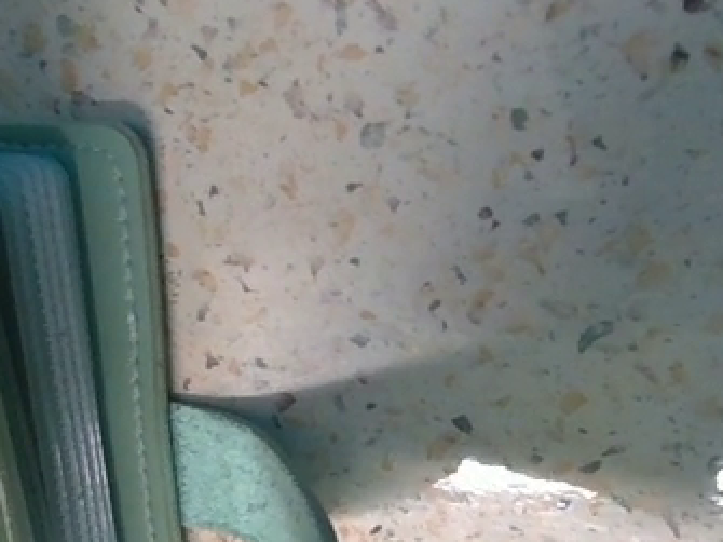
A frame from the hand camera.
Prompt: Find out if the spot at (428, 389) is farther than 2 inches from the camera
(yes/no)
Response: yes

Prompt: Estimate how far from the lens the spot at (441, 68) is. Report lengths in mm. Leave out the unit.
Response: 103

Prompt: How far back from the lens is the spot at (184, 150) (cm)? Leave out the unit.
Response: 11.6

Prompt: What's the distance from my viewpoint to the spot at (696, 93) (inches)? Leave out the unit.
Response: 3.8

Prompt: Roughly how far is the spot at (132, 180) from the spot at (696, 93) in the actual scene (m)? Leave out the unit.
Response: 0.071

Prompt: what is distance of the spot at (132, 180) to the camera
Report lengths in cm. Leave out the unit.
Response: 11.6

